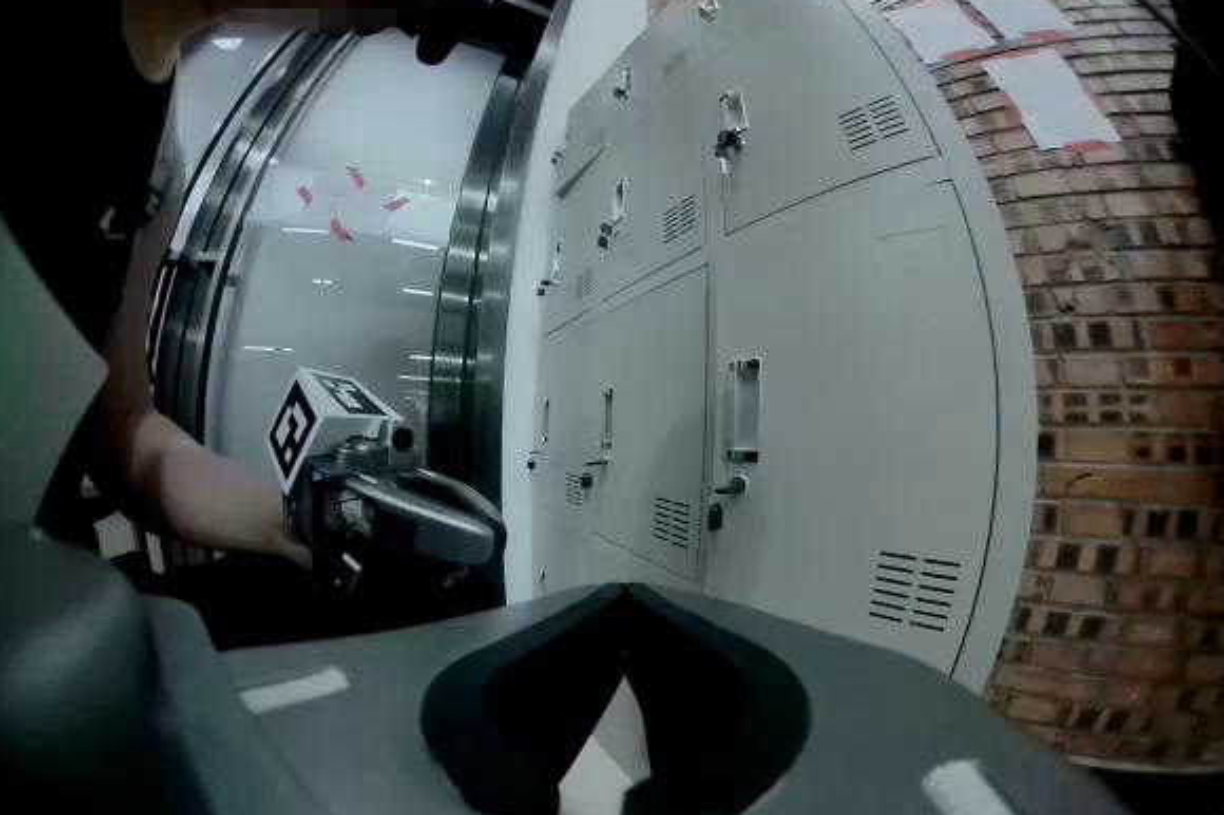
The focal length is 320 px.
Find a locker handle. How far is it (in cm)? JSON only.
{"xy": [743, 400], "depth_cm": 34.6}
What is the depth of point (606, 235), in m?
0.60
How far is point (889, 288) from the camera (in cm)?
22.8
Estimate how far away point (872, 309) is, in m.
0.24
